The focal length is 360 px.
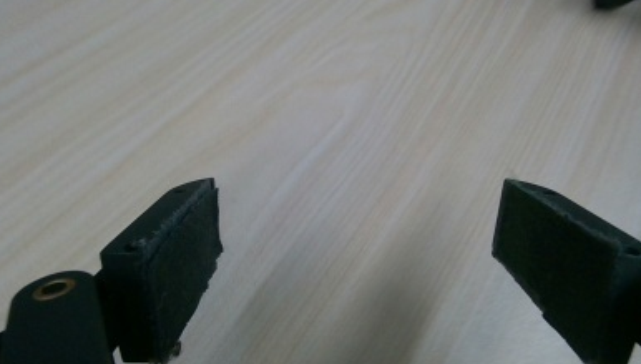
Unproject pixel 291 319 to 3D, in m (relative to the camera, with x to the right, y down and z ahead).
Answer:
(-0.010, 0.046, 0.122)

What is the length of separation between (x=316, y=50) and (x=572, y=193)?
0.133 metres

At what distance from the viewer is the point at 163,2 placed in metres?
0.203

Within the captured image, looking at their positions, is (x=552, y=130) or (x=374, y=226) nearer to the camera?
(x=374, y=226)

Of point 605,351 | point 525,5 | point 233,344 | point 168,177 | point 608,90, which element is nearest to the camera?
point 605,351

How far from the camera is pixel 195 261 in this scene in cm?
8.5

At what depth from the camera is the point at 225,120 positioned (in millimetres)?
162

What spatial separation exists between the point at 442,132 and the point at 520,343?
8.7cm

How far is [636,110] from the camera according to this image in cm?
16.6

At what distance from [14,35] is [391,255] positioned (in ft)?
0.726

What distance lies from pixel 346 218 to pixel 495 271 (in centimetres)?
5.7

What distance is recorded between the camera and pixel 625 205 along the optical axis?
0.465ft

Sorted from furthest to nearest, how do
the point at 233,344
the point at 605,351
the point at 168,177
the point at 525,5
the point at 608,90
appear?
the point at 525,5
the point at 608,90
the point at 168,177
the point at 233,344
the point at 605,351

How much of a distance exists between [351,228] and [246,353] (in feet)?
0.182

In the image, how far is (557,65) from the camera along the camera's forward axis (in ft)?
0.590

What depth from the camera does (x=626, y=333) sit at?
0.066 metres

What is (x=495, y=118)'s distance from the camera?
0.534 feet

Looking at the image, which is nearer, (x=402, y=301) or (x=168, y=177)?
(x=402, y=301)

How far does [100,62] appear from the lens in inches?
7.09

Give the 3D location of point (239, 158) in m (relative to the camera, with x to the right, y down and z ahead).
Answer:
(-0.034, -0.010, 0.152)

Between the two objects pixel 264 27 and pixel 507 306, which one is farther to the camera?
pixel 264 27

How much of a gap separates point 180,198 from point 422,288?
0.087 meters

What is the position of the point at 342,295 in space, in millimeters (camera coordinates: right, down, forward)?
(8, 39, 126)
